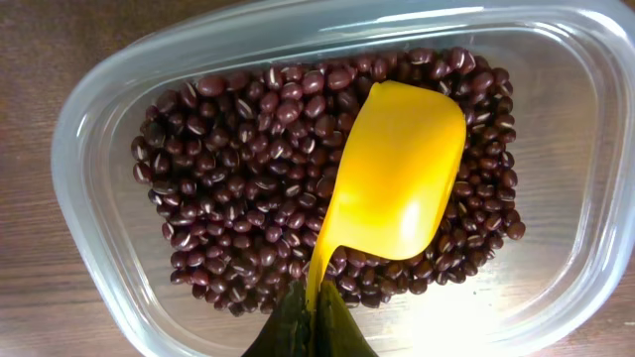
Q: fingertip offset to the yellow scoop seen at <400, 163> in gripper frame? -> Using the gripper's own axes, the move from the fingertips to the yellow scoop seen at <400, 163> is 2.6 cm right, 3.4 cm up and 2.0 cm forward.
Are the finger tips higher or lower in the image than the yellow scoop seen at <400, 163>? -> The finger tips are lower in the image.
